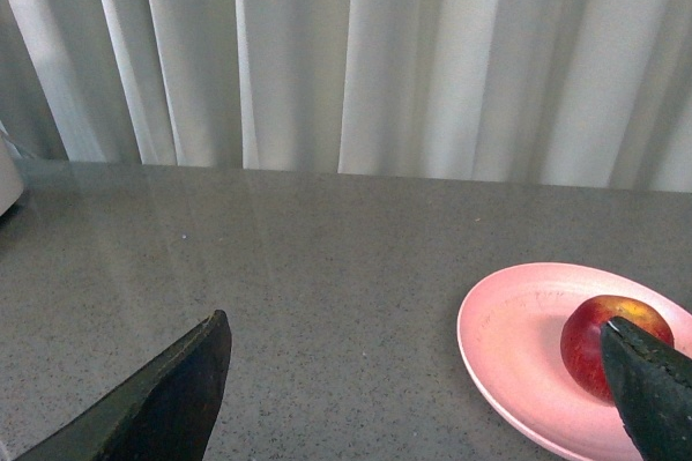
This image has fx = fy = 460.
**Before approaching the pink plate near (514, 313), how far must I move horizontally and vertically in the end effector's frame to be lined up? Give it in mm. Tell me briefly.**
It's 136 mm to the right and 227 mm down.

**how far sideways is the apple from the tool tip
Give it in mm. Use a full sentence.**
Measured sideways from the fingers, the position of the apple is 156 mm to the right.

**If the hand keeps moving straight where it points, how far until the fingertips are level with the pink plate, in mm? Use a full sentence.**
The approach-axis offset between the TCP and the pink plate is 276 mm.

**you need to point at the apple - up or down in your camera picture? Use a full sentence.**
In the camera picture, the vertical way to aim at the apple is down.

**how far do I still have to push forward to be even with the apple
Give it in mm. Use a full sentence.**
Ignoring sideways offset, the apple is ahead of the fingertips along the gripper's pointing direction by 191 mm.

